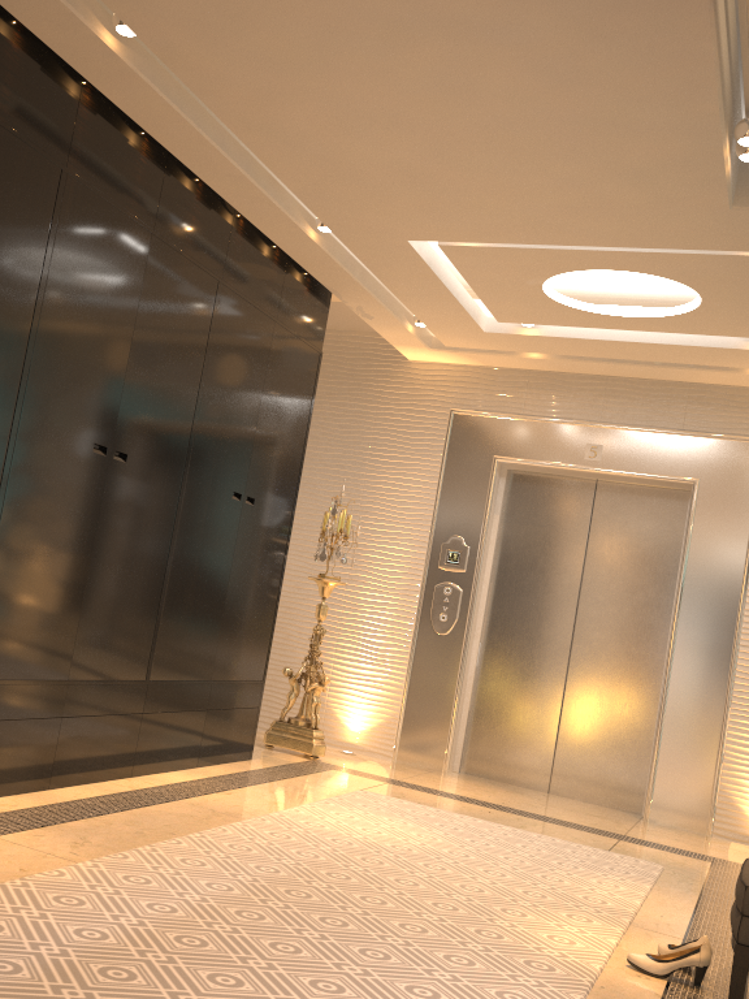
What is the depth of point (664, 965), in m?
3.460
